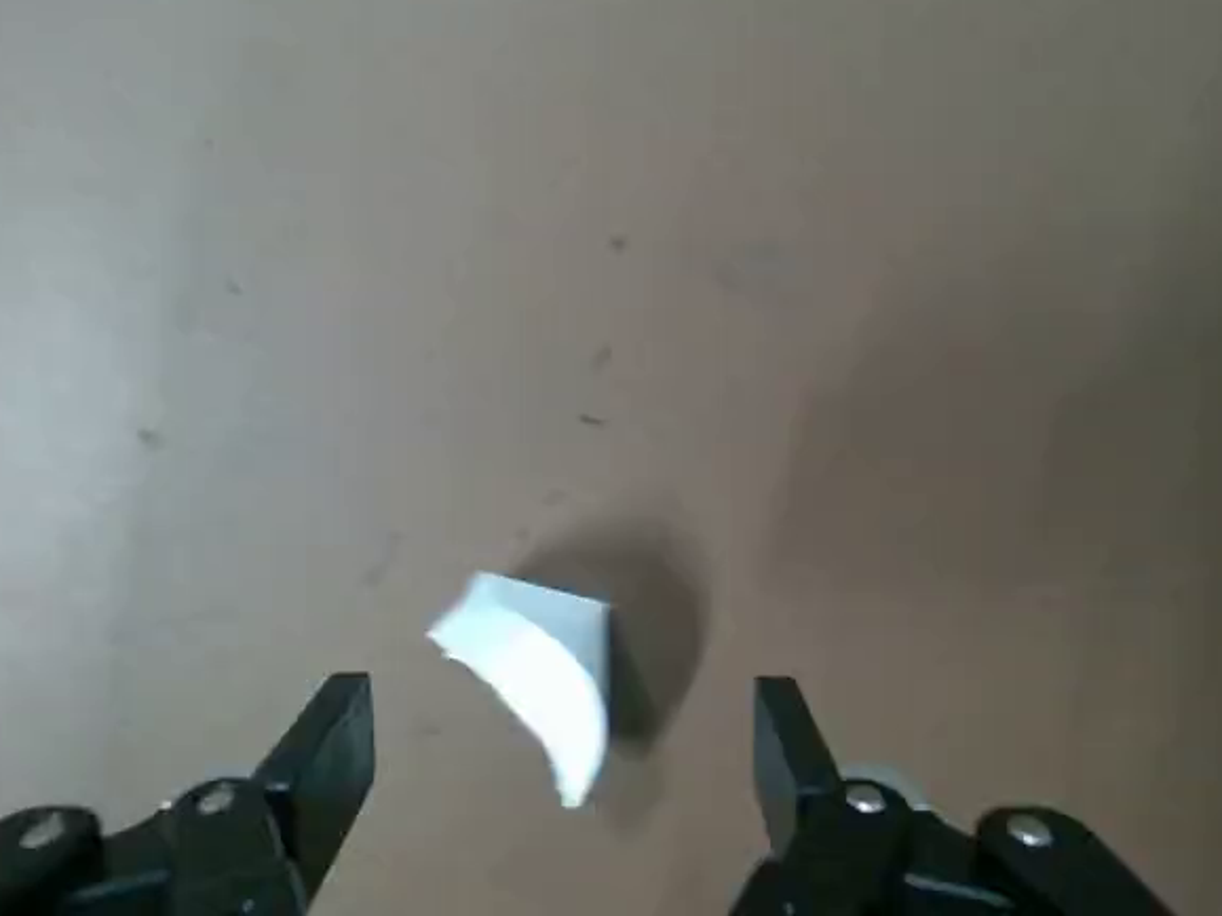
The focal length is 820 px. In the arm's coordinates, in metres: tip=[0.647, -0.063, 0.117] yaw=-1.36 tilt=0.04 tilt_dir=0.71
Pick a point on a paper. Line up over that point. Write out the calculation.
Paper: pixel (537, 676)
Going straight down, the gripper lands at: (593, 555)
Offset right in the image ≈ -0.015 m
Offset up in the image ≈ -0.029 m
Image right, in the arm's axes = (cos(yaw), sin(yaw)) = (cos(-1.36), sin(-1.36)) = (0.209, -0.978)
Image up, in the arm's axes = (-sin(yaw), cos(yaw)) = (0.978, 0.209)
Move = offset right × image right + offset up × image up = -0.015 × (0.209, -0.978) + (-0.029) × (0.978, 0.209) = (-0.031, 0.009) m
New position = tip + move = (0.647, -0.063) + (-0.031, 0.009) = (0.616, -0.054) m
Distance to move = √((-0.031)² + 0.009²) = 0.032 m
Already lined up (within 0.02 m)? 0.032 ≥ 0.02, so no
